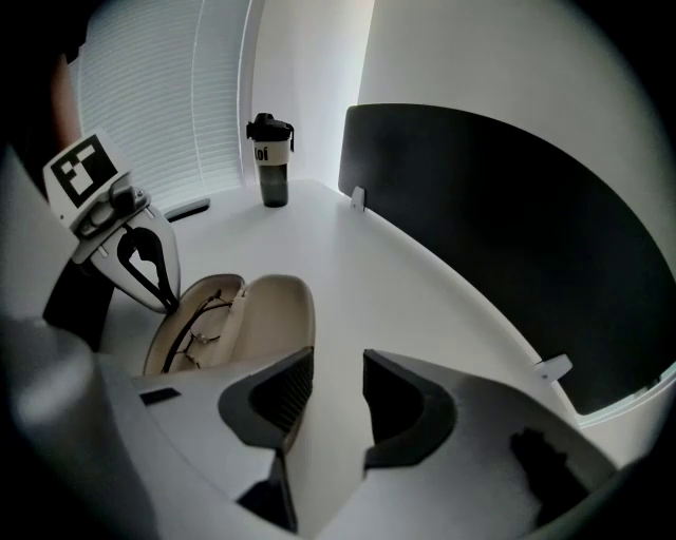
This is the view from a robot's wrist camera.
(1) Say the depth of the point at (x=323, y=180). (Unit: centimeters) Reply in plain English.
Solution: In this image, the depth of the point at (x=323, y=180) is roughly 66.1 centimeters.
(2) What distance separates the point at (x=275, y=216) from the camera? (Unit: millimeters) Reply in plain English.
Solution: In this image, the depth of the point at (x=275, y=216) is roughly 342 millimeters.
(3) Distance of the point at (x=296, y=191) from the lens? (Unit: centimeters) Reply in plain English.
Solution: In camera coordinates, the point at (x=296, y=191) has a depth of 47.6 centimeters.
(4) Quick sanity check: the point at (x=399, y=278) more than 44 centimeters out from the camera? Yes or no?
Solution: No
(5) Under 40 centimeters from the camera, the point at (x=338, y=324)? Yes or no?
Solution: Yes
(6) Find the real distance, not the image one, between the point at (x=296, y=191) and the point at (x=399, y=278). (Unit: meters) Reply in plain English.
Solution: In the real scene, the point at (x=296, y=191) and the point at (x=399, y=278) are separated by 0.425 meters, point to point.
